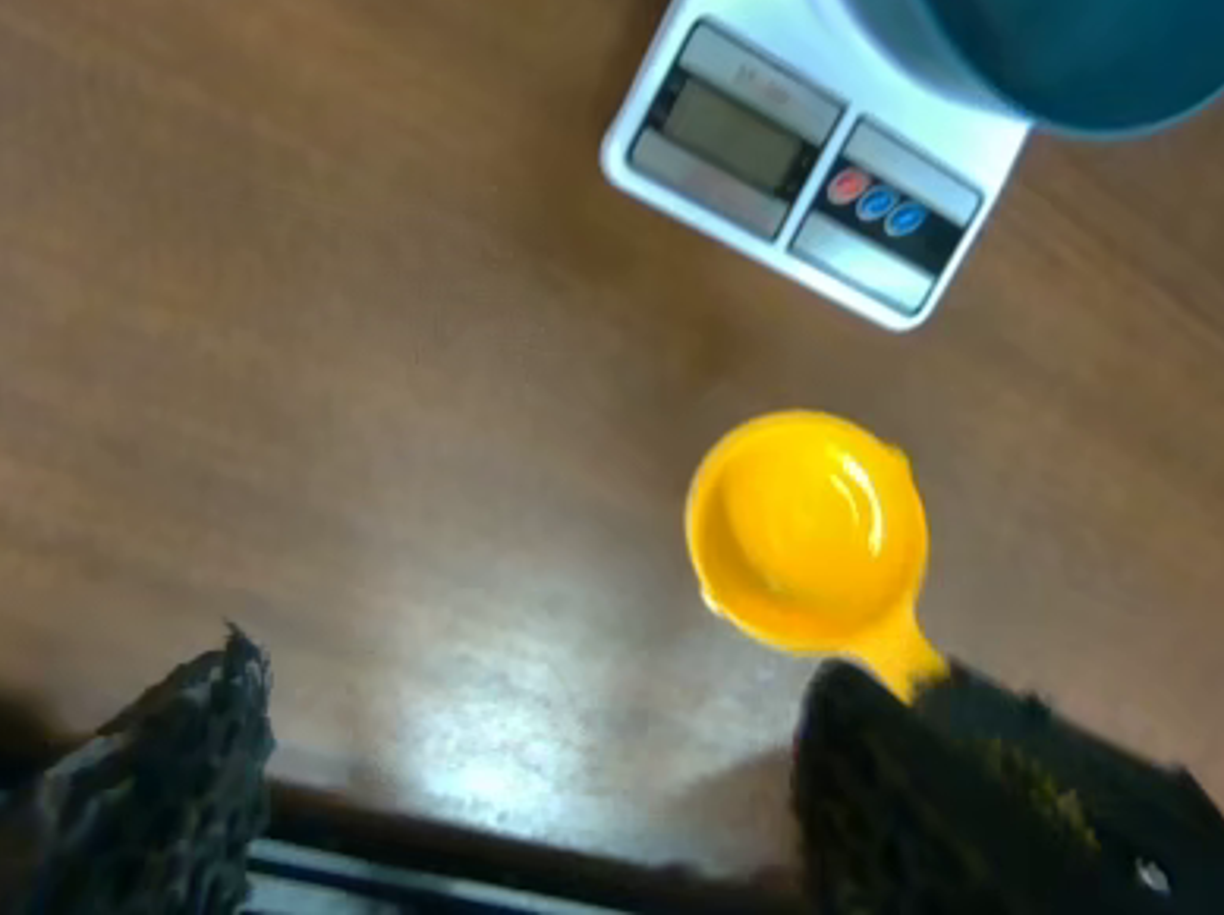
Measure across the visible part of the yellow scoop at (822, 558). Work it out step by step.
Real size ~ 6.3 cm
Opposite edges: (699, 576), (927, 544)
Apparent size = sqrt((927 - 699)**2 + (576 - 544)**2) = 230 px
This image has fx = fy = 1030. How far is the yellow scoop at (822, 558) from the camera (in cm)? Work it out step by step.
Distance from the camera = focal length * real size / apparent size = 1030 * 6.3 / 230 = 28.2 cm
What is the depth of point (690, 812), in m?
0.435
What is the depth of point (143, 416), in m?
0.331
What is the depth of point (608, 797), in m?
0.420
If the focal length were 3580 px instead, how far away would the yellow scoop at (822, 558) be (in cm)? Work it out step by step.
Distance from the camera = focal length * real size / apparent size = 3580 * 6.3 / 230 = 98.1 cm
